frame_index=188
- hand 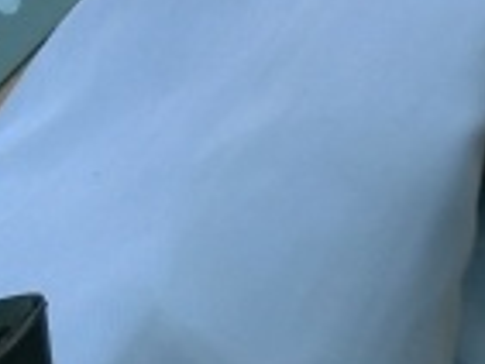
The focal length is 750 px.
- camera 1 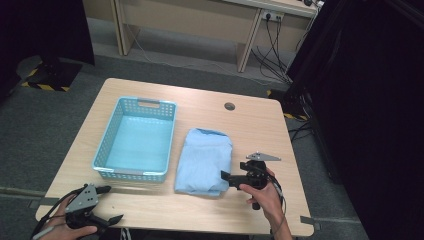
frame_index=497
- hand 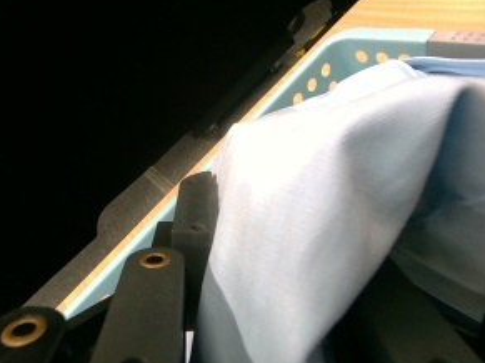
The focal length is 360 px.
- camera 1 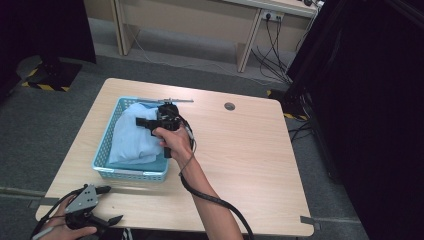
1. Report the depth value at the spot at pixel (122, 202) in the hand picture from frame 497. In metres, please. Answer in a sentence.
Seen from the camera, the spot at pixel (122, 202) in the hand picture from frame 497 lies at a depth of 1.346 m.
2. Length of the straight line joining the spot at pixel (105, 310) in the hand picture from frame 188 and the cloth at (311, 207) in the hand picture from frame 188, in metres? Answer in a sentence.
The distance of the spot at pixel (105, 310) in the hand picture from frame 188 from the cloth at (311, 207) in the hand picture from frame 188 is about 0.043 m.
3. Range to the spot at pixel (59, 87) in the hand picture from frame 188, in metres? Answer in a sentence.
Seen from the camera, the spot at pixel (59, 87) in the hand picture from frame 188 lies at a depth of 0.199 m.
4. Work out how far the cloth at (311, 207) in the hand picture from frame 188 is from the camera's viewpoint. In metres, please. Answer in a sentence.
The cloth at (311, 207) in the hand picture from frame 188 sits 0.102 m from the camera.
